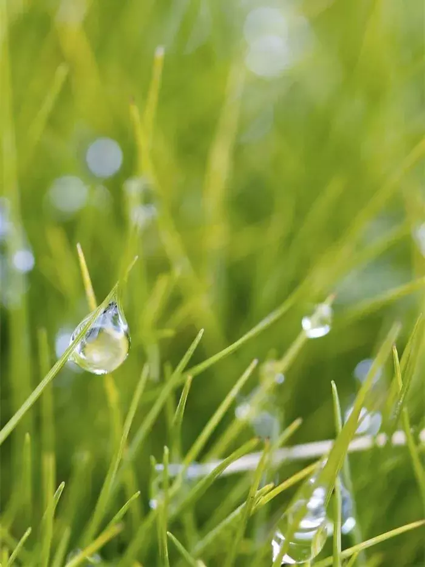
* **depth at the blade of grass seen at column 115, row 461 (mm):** 61
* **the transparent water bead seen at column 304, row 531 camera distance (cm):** 6.3
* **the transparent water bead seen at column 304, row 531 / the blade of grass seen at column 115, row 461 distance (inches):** 0.5
